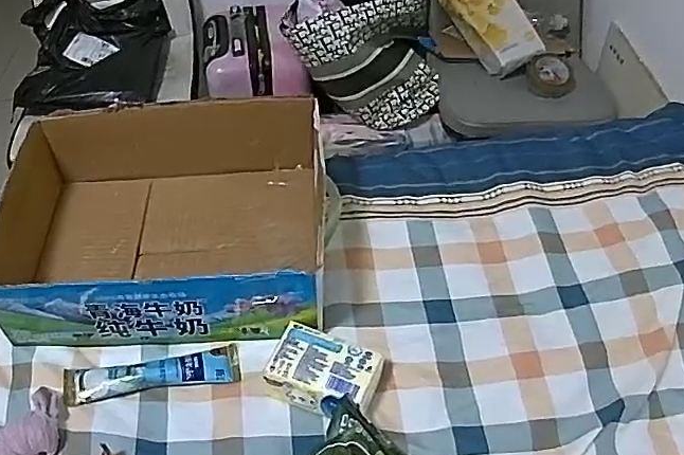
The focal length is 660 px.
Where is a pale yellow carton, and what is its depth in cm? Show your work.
Location: (326, 370)
Edges: (271, 355), (375, 391)
Apparent span = √((375 - 271)² + (391 - 355)²) = 110 px
Real span ≈ 9.9 cm
Distance from the camera = focal length × real span / apparent span = 660 × 9.9 / 110 = 59.4 cm
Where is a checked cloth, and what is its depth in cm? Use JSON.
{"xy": [564, 379], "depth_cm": 61.9}
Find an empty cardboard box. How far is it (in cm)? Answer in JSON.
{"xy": [162, 220], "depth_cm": 74.5}
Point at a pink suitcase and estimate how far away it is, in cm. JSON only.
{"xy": [247, 51], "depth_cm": 138.1}
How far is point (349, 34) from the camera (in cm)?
129.3
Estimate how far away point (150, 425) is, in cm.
58.9
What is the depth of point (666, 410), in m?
0.604
